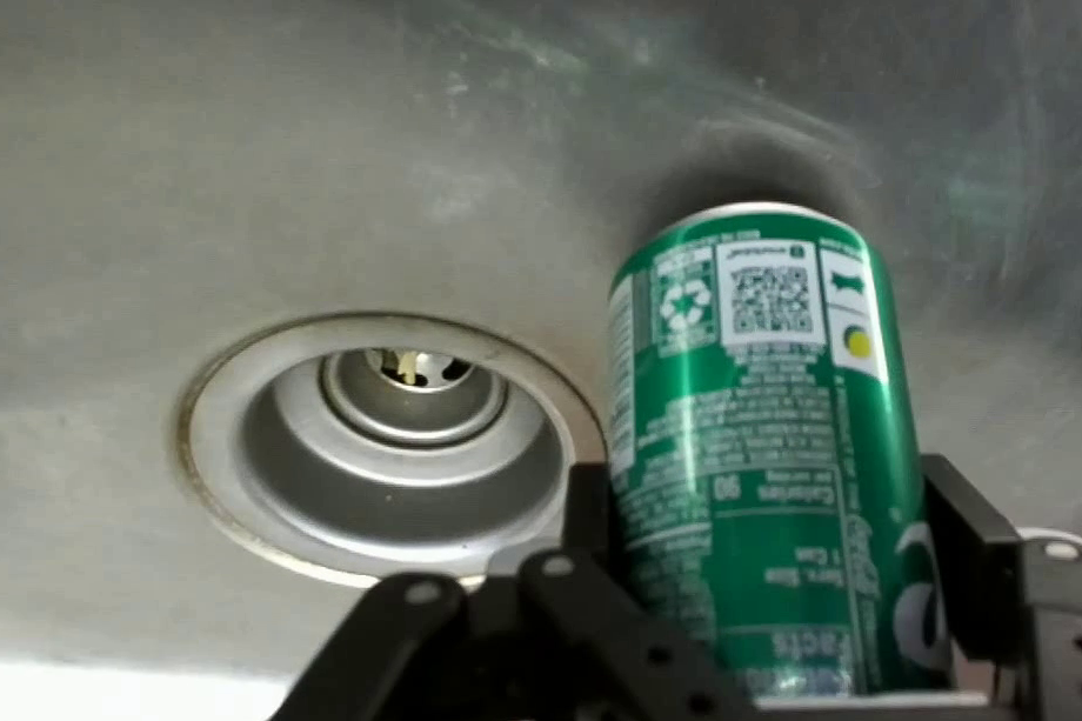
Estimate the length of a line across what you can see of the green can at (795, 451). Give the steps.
Real size ~ 5.2 cm
Edges: (613, 481), (914, 433)
Size in the image = sqrt((914 - 613)**2 + (481 - 433)**2) = 305 px
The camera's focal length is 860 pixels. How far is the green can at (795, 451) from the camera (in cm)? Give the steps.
Depth = focal length * real size / size in the image = 860 * 5.2 / 305 = 14.7 cm
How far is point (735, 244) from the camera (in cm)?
15.0
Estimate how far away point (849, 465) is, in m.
0.136
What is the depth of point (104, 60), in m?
0.148
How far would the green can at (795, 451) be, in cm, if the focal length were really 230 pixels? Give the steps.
Depth = focal length * real size / size in the image = 230 * 5.2 / 305 = 3.9 cm
